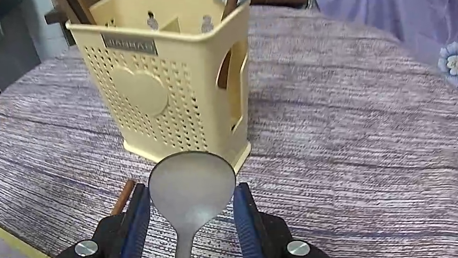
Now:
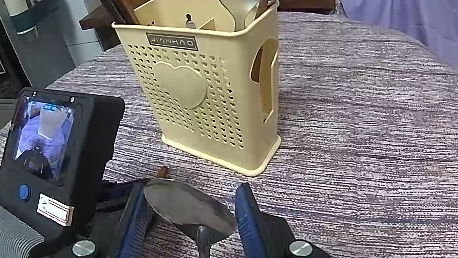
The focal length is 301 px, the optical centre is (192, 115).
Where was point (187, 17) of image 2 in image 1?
[149, 15]
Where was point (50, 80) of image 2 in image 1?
[14, 78]
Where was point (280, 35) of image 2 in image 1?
[251, 31]
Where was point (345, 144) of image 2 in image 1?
[320, 151]
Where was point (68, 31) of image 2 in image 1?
[33, 26]
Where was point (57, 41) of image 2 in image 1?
[23, 37]
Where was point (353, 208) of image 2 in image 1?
[329, 221]
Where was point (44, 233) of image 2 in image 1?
out of view
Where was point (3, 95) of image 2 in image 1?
out of view
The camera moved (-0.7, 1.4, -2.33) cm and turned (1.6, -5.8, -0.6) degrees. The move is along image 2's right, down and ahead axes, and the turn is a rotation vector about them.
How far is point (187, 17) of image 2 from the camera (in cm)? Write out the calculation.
In image 1: (149, 15)
Lens distortion: too large to triangulate
Depth by eye ≈ 29.5 cm
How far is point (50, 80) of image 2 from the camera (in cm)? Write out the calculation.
In image 1: (14, 78)
Lens distortion: too large to triangulate
Depth by eye ≈ 103.3 cm
